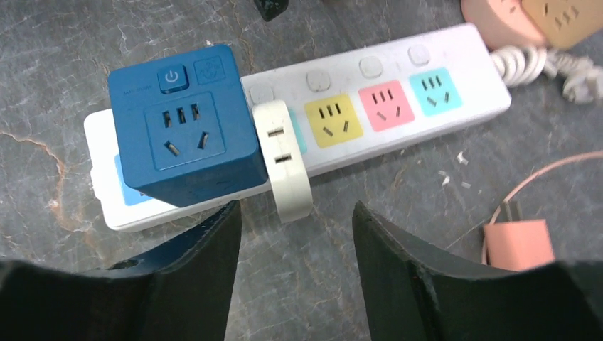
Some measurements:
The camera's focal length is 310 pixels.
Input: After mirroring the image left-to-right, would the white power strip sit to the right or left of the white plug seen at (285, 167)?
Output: Left
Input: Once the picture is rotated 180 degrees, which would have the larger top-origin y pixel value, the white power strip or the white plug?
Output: The white power strip
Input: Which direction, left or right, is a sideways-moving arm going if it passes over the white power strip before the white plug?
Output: Left
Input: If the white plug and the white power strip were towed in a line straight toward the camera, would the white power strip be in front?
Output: No
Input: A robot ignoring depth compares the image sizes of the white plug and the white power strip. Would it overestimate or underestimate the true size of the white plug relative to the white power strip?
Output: Overestimate
